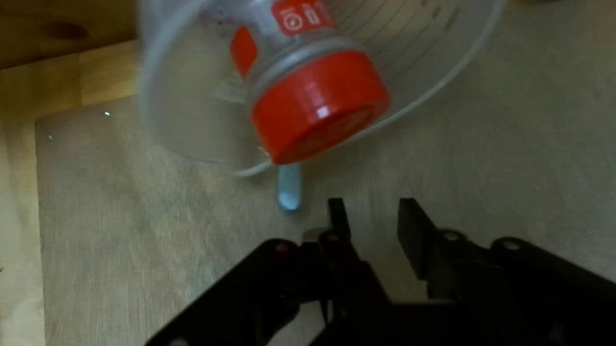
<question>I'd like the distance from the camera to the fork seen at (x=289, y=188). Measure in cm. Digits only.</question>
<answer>22</answer>
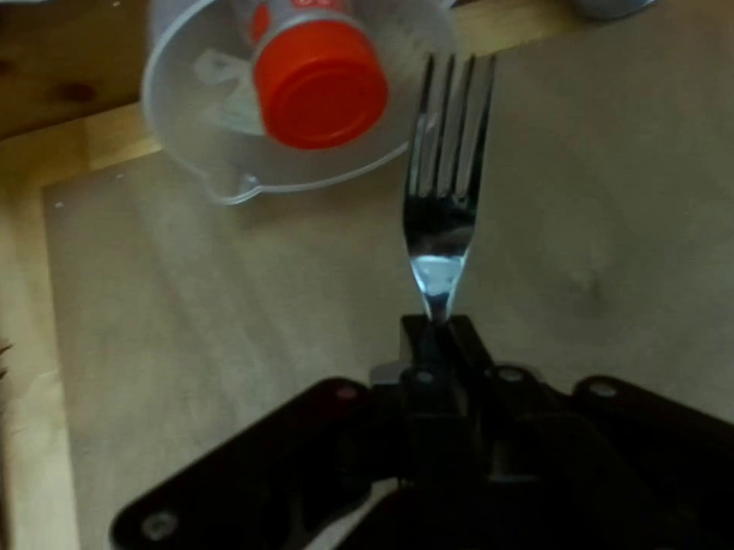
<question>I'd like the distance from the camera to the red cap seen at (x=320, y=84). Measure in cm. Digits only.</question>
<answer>22</answer>
